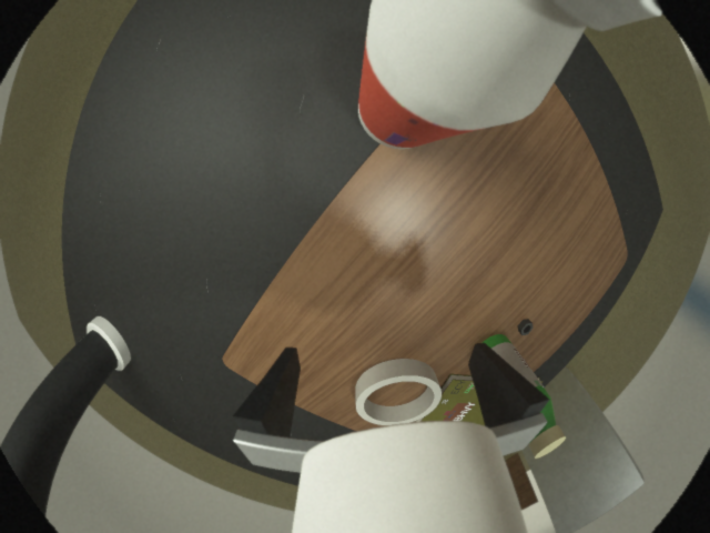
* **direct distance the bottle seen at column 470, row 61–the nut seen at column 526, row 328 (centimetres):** 28
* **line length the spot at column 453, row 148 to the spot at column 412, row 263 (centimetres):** 10
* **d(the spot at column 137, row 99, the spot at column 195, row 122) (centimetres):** 9
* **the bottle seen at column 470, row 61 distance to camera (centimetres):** 3
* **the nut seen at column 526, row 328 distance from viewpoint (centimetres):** 23
